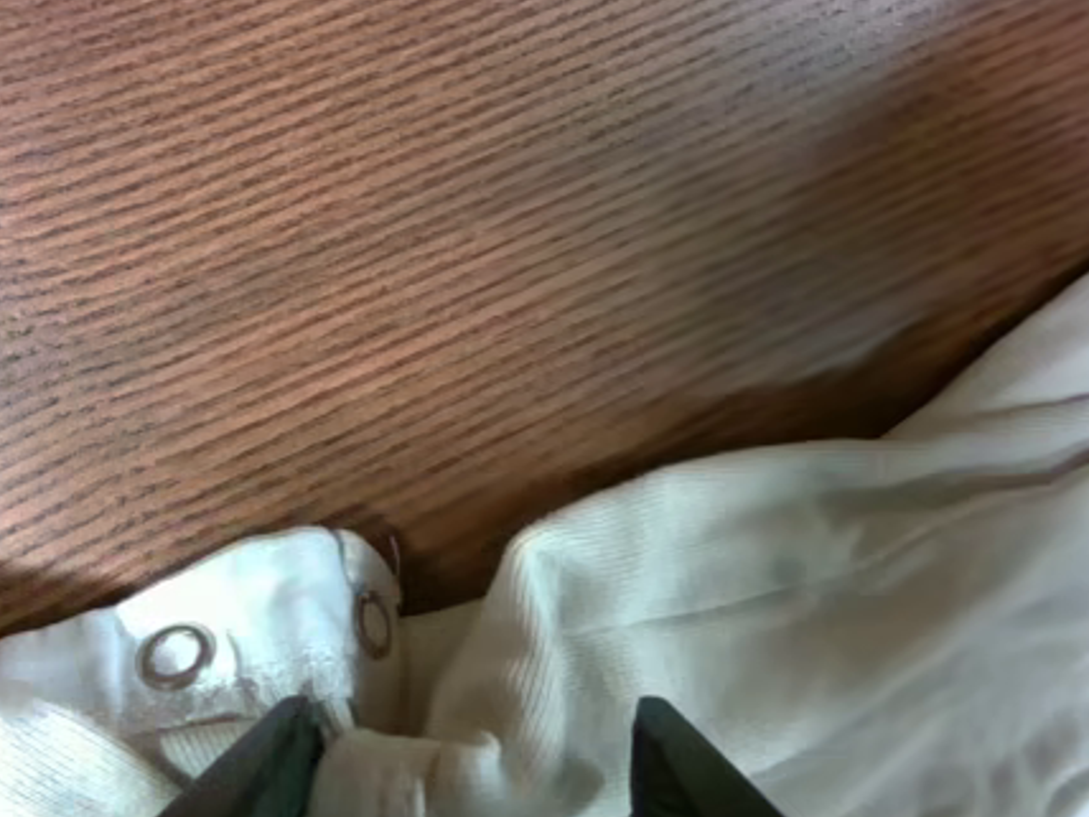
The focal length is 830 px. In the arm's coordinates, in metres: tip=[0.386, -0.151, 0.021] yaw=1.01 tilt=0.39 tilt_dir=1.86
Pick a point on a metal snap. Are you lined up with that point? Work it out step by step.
Metal snap: at (161, 675)
Spot straight below the gripper: (424, 636)
Error right in the picture ≈ -0.037 m
Error up in the picture ≈ -0.002 m
Picture right, in the arm's axes = (cos(yaw), sin(yaw)) = (cos(1.01), sin(1.01)) = (0.532, 0.847)
Picture up, in the arm's axes = (-sin(yaw), cos(yaw)) = (-0.847, 0.532)
Move = error right × picture right + error up × picture up = -0.037 × (0.532, 0.847) + (-0.002) × (-0.847, 0.532) = (-0.018, -0.032) m
Target = tip + move = (0.386, -0.151) + (-0.018, -0.032) = (0.368, -0.183) m
Distance to move = √((-0.018)² + (-0.032)²) = 0.037 m
Lined up (within 0.02 m)? 0.037 ≥ 0.02, so no
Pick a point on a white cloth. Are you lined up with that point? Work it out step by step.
White cloth: at (952, 612)
Spot straight below the gripper: (424, 636)
Error right in the picture ≈ 0.097 m
Error up in the picture ≈ -0.004 m
Picture right, in the arm's axes = (cos(yaw), sin(yaw)) = (cos(1.01), sin(1.01)) = (0.532, 0.847)
Picture up, in the arm's axes = (-sin(yaw), cos(yaw)) = (-0.847, 0.532)
Move = error right × picture right + error up × picture up = 0.097 × (0.532, 0.847) + (-0.004) × (-0.847, 0.532) = (0.055, 0.080) m
Target = tip + move = (0.386, -0.151) + (0.055, 0.080) = (0.441, -0.071) m
Distance to move = √(0.055² + 0.080²) = 0.097 m
Lined up (within 0.02 m)? 0.097 ≥ 0.02, so no
